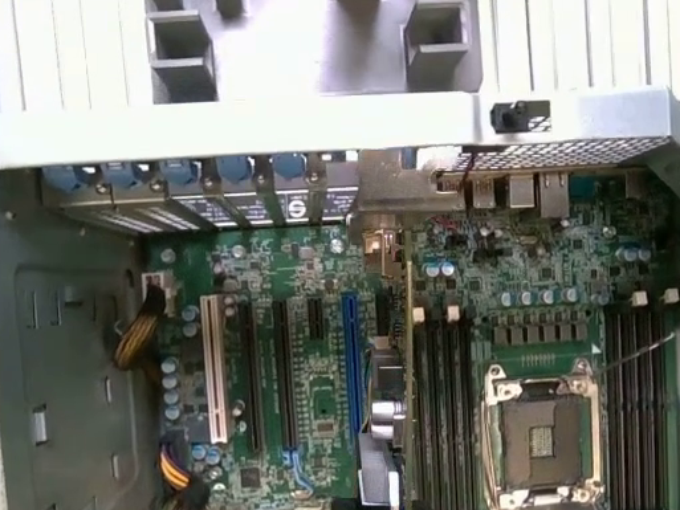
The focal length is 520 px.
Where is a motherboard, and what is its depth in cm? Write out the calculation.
Position in the image: (530, 317)
Opposite edges: (162, 400), (675, 388)
Size in the image = √((675 − 162)² + (400 − 388)²) = 513 px
Actual size ≈ 31.7 cm
Distance from the camera = focal length × actual size / size in the image = 520 × 31.7 / 513 = 32.1 cm
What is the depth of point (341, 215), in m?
0.289
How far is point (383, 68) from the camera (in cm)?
32.7
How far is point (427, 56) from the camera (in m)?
0.296
